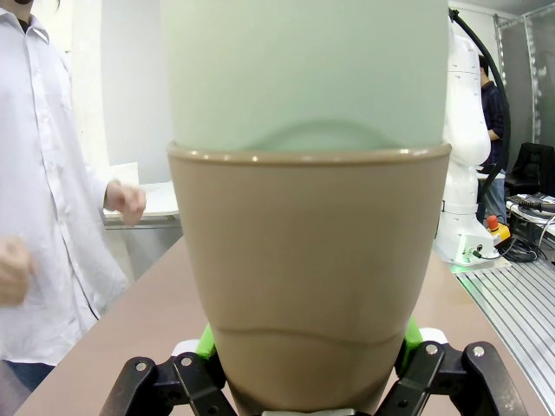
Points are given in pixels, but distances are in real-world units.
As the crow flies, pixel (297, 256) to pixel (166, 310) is 47 cm.
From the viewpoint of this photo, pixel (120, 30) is 173 cm away.
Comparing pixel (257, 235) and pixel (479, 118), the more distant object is pixel (479, 118).
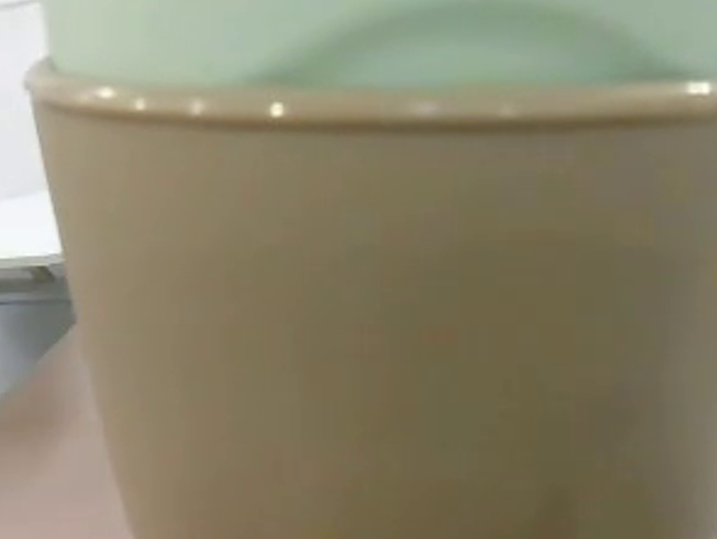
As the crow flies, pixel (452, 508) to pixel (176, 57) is 4 cm.
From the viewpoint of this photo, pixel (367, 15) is 6 cm away.
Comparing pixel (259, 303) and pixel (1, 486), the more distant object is pixel (1, 486).
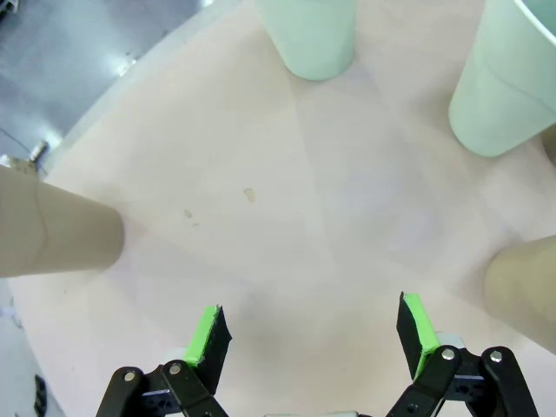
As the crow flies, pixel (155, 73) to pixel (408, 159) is 28 cm.
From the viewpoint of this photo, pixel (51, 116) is 160 cm away.
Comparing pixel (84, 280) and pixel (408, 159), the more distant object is pixel (84, 280).
